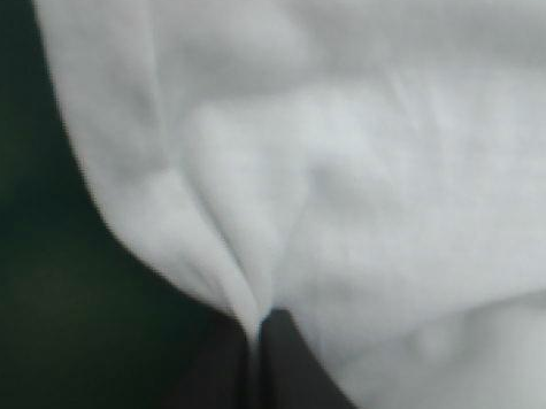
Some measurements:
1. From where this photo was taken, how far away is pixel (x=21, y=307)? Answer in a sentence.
I'd say 10.8 centimetres.
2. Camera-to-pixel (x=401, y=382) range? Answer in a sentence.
The depth is 13.3 centimetres.
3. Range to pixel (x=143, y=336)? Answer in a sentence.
The depth is 11.3 centimetres.
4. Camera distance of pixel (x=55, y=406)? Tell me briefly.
About 11.6 centimetres from the camera.
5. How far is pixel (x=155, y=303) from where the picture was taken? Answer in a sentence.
The depth is 11.1 centimetres.
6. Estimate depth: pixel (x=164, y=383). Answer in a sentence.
Pixel (x=164, y=383) sits about 11.6 centimetres away.
